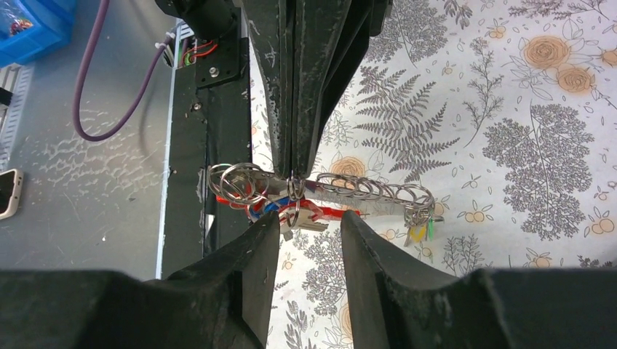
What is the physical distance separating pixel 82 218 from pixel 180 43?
301 millimetres

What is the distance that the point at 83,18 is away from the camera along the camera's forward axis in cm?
60.6

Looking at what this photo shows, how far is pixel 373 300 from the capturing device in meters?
0.07

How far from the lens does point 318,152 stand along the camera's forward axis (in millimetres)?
363

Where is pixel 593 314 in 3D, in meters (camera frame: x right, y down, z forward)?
(0.027, 0.013, 0.030)

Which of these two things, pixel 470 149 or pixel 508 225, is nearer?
pixel 508 225

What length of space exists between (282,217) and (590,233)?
10.60 inches

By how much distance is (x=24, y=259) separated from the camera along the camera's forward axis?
454mm

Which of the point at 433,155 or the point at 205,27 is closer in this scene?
the point at 433,155

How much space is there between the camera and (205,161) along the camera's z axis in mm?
404

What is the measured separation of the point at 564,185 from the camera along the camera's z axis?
27.8 centimetres

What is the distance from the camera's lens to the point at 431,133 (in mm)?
329

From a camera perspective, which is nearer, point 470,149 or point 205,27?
point 470,149

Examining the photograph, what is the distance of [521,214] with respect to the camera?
28.2 centimetres

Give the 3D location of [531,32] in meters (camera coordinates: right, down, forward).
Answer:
(0.233, -0.155, 0.330)

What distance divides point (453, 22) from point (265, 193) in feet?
1.11

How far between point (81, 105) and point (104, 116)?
0.07m

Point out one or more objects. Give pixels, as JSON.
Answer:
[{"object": "keyring", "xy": [364, 195]}]
